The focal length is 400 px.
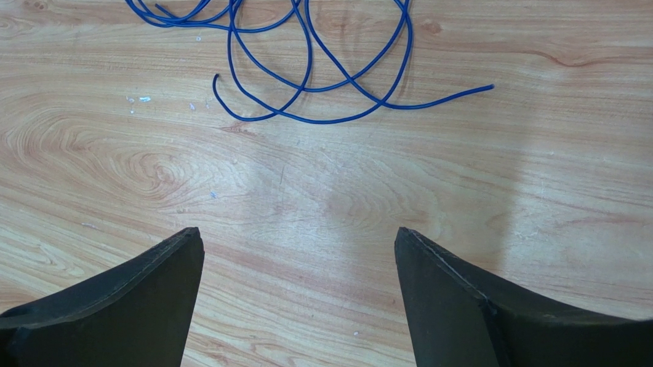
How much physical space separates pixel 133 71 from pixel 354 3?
0.149 m

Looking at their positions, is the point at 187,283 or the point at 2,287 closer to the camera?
the point at 187,283

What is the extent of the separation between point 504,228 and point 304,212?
0.099 metres

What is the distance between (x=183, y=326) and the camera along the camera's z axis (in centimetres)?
12.1

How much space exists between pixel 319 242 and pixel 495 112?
0.107 metres

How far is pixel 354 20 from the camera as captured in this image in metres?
0.203

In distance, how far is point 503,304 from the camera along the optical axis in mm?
78

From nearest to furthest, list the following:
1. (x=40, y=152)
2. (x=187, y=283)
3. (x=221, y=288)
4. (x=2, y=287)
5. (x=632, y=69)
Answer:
(x=187, y=283) → (x=632, y=69) → (x=221, y=288) → (x=40, y=152) → (x=2, y=287)

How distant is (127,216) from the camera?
0.851ft

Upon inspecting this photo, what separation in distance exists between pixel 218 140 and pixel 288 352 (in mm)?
130

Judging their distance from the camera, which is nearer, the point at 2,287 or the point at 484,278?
the point at 484,278

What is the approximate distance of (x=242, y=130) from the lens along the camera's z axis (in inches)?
8.95

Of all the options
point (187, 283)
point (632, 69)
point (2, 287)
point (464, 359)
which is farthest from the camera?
point (2, 287)

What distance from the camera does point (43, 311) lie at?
0.069 metres

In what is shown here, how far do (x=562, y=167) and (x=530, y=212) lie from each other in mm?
23

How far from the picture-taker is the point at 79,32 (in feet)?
0.871

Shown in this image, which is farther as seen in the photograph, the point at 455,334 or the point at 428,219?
the point at 428,219

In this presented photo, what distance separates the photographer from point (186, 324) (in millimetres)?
125

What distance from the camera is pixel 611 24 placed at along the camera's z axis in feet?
0.556

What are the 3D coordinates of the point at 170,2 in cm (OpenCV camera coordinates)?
(-9.6, -11.2, 23.9)

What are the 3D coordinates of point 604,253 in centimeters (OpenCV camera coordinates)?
(11.7, 3.0, 17.4)

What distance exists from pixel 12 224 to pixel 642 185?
0.405 m

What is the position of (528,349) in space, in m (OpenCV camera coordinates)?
(0.031, 0.026, 0.063)
